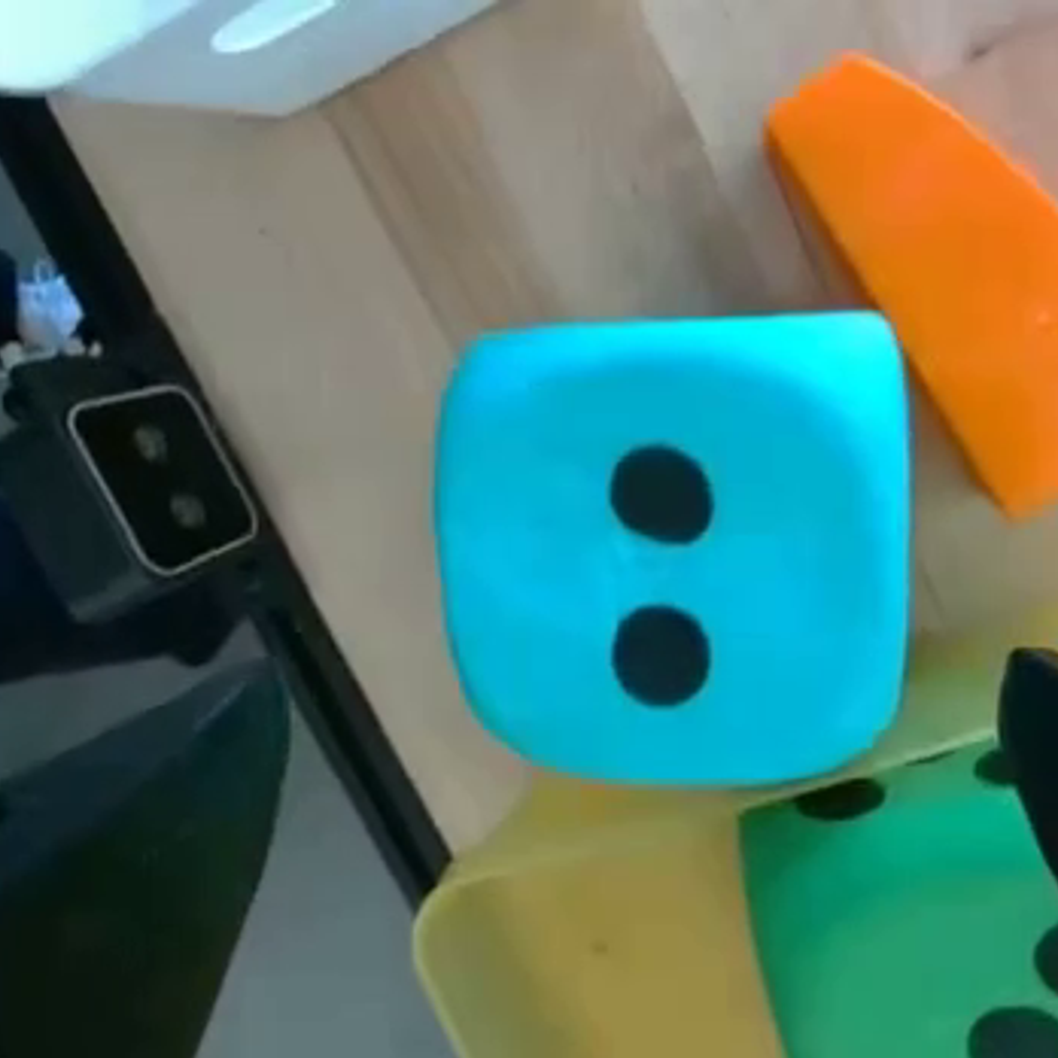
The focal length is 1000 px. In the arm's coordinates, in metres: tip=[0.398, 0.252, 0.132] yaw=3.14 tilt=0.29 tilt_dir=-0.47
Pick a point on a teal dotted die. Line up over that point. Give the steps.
Teal dotted die: at (673, 548)
Where the gripper would land: (730, 583)
Error right in the picture: about -0.009 m
Error up in the picture: about 0.005 m
Picture right, in the arm's axes = (cos(yaw), sin(yaw)) = (cos(3.14), sin(3.14)) = (-1.000, 0.002)
Picture up, in the arm's axes = (-sin(yaw), cos(yaw)) = (-0.002, -1.000)
Move = error right * picture right + error up * picture up = -0.009 * (-1.000, 0.002) + 0.005 * (-0.002, -1.000) = (0.009, -0.005) m
Goal = tip + move = (0.398, 0.252) + (0.009, -0.005) = (0.407, 0.247) m
Length of the move = sqrt(0.009^2 + (-0.005)^2) = 0.010 m
Lined up before moving (within 0.02 m)? 0.010 < 0.02, so yes
